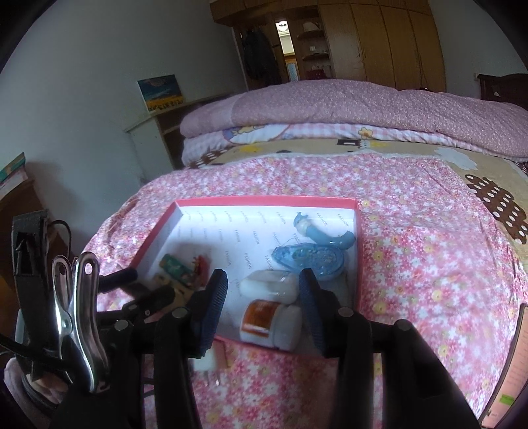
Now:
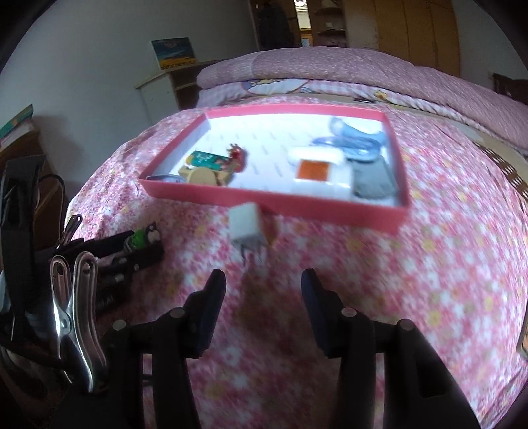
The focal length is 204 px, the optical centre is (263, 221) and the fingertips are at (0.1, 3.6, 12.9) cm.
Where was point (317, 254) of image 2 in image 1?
[267, 380]
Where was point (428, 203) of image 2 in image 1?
[392, 317]
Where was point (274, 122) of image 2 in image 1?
[241, 216]
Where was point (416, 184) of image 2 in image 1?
[383, 293]
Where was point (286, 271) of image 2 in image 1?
[241, 391]
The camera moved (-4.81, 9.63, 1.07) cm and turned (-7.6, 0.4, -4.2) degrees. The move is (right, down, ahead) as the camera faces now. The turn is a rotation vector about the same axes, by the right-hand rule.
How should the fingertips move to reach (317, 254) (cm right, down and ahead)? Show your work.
In image 1: (267, 380)
Lens distortion: too large to triangulate
Depth by eye ≈ 14.7 cm
Right of the camera = (x − centre x) × depth ÷ focal length = (317 − 263) × 14.7 ÷ 204 = 3.9 cm
Down from the camera = (y − centre y) × depth ÷ focal length = (254 − 221) × 14.7 ÷ 204 = 2.4 cm
From the fingertips = (right, down, depth) − fingertips = (3.9, 2.4, 14.7) − (0.1, 3.6, 12.9) = (3.8, -1.2, 1.8) cm
If I closed now, would that point be between the fingertips? no
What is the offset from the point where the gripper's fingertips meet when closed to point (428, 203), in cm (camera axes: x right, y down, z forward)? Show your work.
In image 1: (392, 317)
Lens distortion: too large to triangulate
Depth by eye ≈ 15.0 cm
Right of the camera ≈ 16.0 cm
Down from the camera ≈ -1.8 cm
From the fingertips = (right, down, depth) − fingertips = (16.0, -1.8, 15.0) − (0.1, 3.6, 12.9) = (15.9, -5.4, 2.1) cm
If I closed now, would that point be between the fingertips? no
